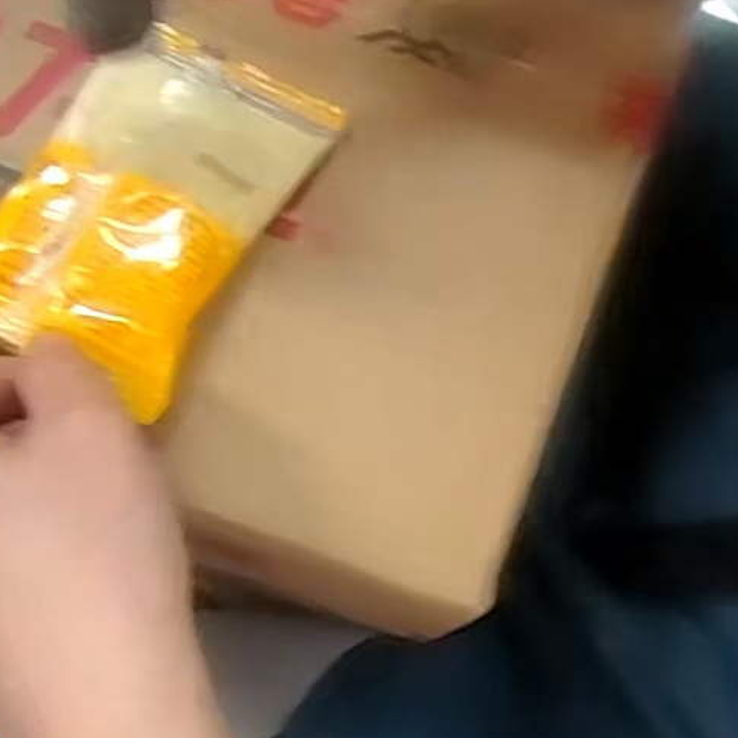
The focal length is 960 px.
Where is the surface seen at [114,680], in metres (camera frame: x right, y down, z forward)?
(-0.051, 0.062, 0.189)

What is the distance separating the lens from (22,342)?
0.874 ft

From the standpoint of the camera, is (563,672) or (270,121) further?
(563,672)

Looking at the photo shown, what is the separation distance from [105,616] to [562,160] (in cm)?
18.9

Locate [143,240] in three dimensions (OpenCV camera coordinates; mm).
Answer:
(-62, -35, 270)

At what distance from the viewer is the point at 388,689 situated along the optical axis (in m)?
0.415

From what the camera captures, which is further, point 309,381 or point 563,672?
point 563,672

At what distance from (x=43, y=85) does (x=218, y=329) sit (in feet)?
0.312

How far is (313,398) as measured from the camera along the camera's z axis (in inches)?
10.89

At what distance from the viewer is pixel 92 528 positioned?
0.198 m

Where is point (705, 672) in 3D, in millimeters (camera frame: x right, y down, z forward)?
(139, 126, 390)

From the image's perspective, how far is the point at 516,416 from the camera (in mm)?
277

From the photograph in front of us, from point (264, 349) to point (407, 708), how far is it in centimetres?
20.7

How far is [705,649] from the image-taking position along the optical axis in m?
0.394

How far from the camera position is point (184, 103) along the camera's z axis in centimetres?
29.3

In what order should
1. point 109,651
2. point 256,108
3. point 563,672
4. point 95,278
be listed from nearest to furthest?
point 109,651 → point 95,278 → point 256,108 → point 563,672

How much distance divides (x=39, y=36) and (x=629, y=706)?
1.101ft

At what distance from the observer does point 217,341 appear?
279 mm

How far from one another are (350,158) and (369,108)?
0.060ft

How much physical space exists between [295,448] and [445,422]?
0.143ft

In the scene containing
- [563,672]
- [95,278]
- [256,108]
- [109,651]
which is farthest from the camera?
[563,672]

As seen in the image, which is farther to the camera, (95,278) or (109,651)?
(95,278)

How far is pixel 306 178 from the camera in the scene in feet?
0.962
